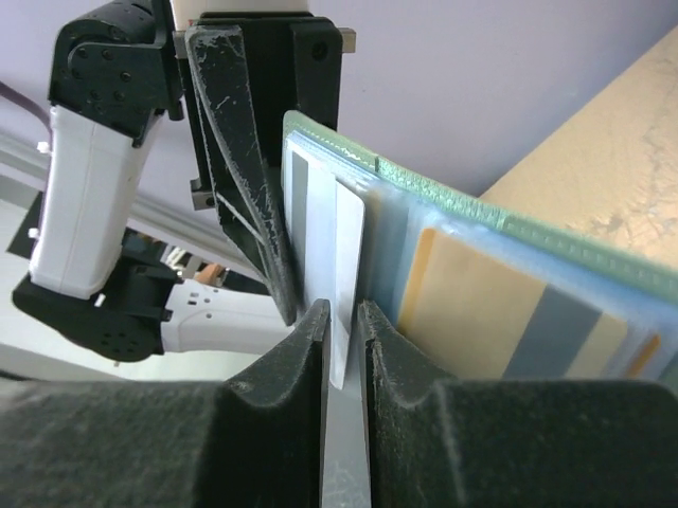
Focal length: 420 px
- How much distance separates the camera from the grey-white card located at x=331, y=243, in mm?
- 139 millimetres
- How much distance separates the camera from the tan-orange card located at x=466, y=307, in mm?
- 123 millimetres
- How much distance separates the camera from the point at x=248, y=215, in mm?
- 195 millimetres
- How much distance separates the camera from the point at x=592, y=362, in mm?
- 103 millimetres
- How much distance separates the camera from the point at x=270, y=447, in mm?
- 52 millimetres
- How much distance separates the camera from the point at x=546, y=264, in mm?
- 105 millimetres
